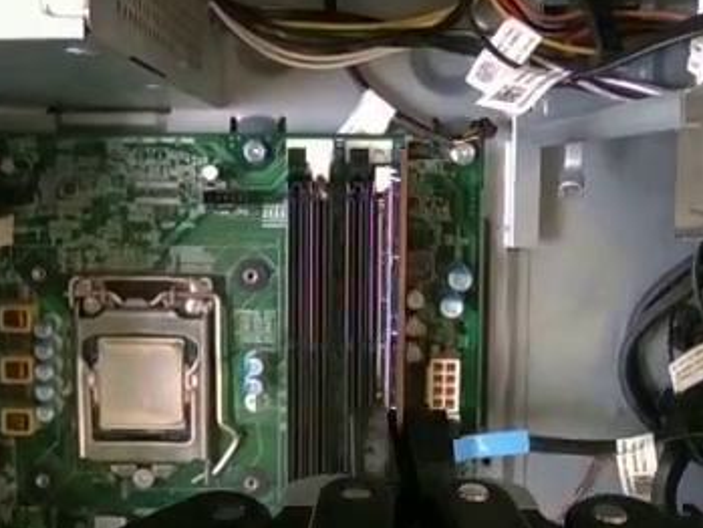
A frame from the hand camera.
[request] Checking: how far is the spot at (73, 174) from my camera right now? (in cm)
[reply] 27.6 centimetres
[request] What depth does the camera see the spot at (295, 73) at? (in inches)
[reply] 11.1 inches
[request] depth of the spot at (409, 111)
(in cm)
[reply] 28.4 centimetres
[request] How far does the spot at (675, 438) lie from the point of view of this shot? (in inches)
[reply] 10.6 inches
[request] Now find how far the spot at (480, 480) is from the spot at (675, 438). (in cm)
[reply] 16.8 centimetres
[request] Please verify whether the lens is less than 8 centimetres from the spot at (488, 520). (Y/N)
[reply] N
